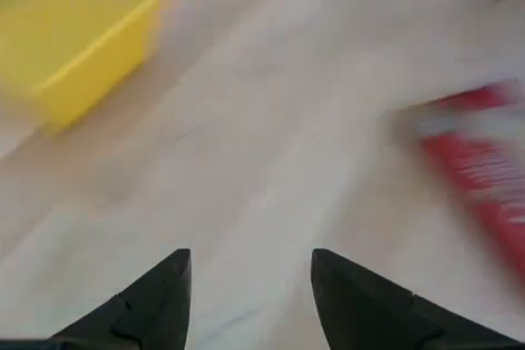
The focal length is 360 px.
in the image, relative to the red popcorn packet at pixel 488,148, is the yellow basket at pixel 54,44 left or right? left
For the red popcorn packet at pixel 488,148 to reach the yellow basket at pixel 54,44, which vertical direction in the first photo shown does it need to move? up
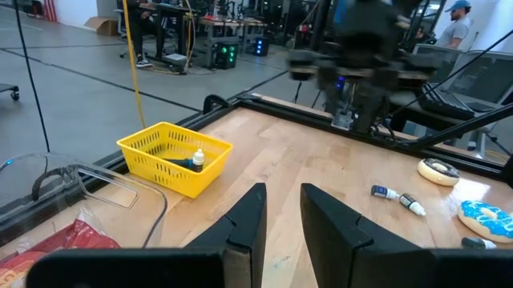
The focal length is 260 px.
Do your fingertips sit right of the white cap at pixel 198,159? yes
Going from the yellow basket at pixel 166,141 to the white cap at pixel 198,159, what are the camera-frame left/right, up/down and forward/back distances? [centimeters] right: 7.4 centimetres / down: 3.2 centimetres / back: 5.8 centimetres
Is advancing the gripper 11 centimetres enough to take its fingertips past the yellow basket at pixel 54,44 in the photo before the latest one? no
